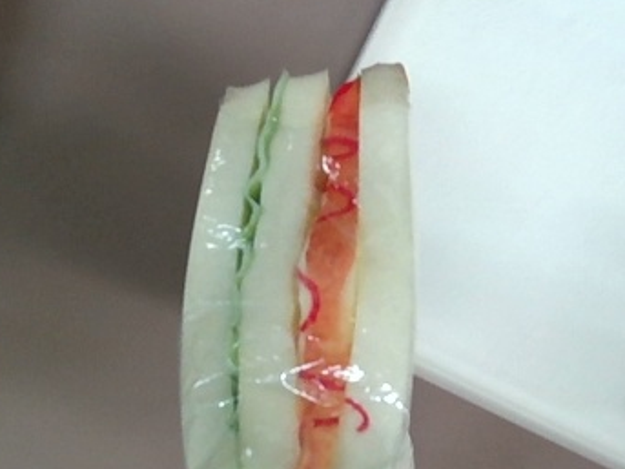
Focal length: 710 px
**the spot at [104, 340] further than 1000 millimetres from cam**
No.

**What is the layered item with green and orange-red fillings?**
A wrapped sandwich

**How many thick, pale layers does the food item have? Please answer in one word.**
Three

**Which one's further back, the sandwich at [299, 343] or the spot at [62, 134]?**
The spot at [62, 134].

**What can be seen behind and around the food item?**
A smooth white object with straight edges is on the right, against a plain greyish-brown background.

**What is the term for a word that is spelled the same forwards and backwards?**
Such a word is called a palindrome.

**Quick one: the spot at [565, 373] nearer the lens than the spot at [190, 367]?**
No.

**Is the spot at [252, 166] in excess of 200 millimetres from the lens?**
No.

